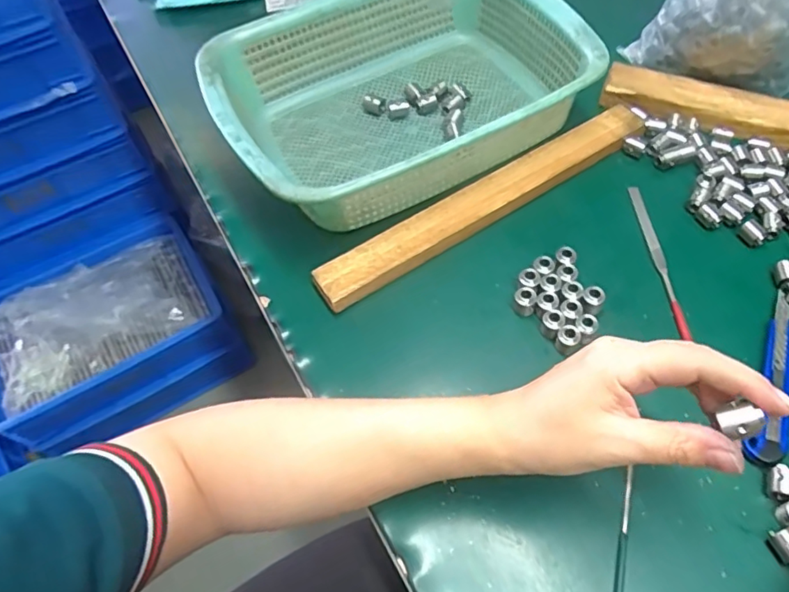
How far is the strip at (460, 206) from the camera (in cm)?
45.0
